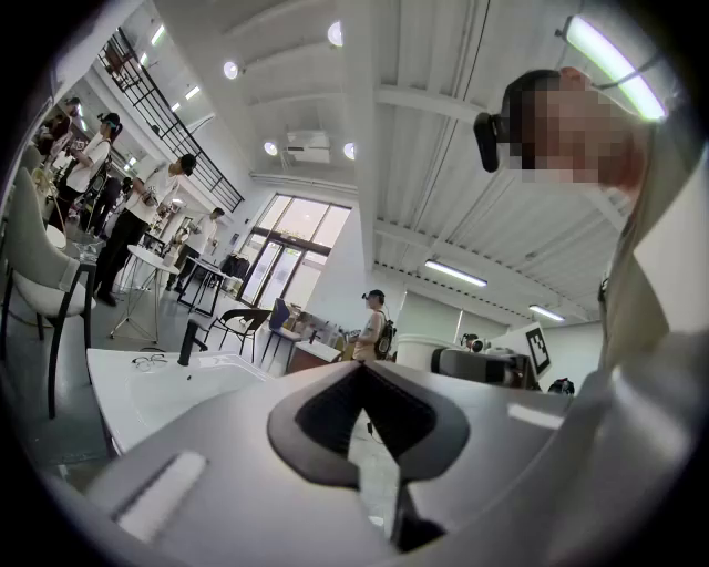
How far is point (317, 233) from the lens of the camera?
511.5cm

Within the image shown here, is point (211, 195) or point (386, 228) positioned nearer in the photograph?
point (386, 228)

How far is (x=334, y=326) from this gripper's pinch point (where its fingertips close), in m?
3.898

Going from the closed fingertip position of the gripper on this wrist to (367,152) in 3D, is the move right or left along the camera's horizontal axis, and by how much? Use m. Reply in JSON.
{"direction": "right", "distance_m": 0.078}

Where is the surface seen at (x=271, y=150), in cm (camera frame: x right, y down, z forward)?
(-272.3, -418.5, 415.0)

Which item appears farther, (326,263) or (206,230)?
(326,263)

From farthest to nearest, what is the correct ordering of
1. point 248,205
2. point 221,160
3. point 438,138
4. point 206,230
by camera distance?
1. point 248,205
2. point 221,160
3. point 206,230
4. point 438,138

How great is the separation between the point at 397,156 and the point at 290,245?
433.5 centimetres

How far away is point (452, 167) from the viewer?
137.6 cm

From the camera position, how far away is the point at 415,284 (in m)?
4.285

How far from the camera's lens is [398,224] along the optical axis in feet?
8.618

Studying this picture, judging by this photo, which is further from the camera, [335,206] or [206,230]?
[335,206]

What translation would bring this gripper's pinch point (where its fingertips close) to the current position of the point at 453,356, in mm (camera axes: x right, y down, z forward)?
(67, 5, 6)

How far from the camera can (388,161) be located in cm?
161.0

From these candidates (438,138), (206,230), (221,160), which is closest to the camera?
(438,138)

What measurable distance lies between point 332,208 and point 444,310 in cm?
469.4

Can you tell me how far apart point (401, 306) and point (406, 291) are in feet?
1.291

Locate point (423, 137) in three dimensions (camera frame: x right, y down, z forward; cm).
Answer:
(61.4, -135.4, 122.4)

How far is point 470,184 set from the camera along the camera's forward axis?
1.441 m

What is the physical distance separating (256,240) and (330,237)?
256.6 centimetres

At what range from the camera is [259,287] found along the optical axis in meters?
4.685

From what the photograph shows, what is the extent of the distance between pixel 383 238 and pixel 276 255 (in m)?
3.545

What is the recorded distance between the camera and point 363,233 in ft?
9.224

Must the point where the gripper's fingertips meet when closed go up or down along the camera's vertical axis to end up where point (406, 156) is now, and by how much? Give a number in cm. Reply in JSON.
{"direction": "up", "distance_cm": 137.2}

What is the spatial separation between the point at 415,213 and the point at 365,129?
137.3 centimetres

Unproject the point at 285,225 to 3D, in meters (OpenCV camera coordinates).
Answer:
(-2.449, -1.911, 5.227)

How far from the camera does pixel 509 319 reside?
3.928 metres
